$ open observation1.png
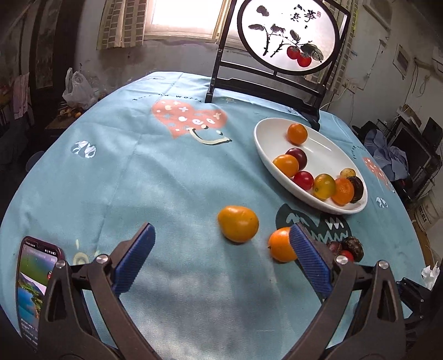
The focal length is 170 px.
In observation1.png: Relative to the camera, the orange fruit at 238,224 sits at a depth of 154 mm.
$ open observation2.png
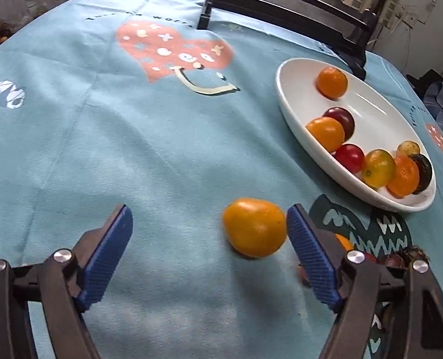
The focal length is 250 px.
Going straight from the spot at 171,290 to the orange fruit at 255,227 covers 62 mm.
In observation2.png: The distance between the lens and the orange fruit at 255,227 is 141 mm.
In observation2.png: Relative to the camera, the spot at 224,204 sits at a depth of 176 mm.
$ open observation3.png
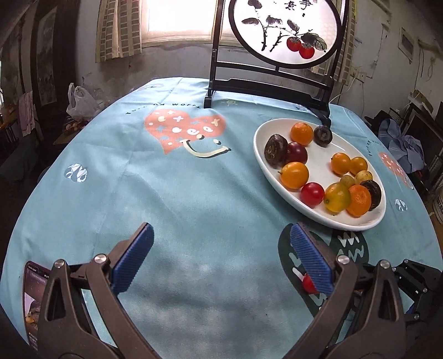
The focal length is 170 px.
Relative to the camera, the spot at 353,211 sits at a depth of 177 mm.
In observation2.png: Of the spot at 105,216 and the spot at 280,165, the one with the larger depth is the spot at 280,165.
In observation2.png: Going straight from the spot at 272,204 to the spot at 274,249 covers 28 mm.
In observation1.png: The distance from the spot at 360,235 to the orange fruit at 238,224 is 230 mm.
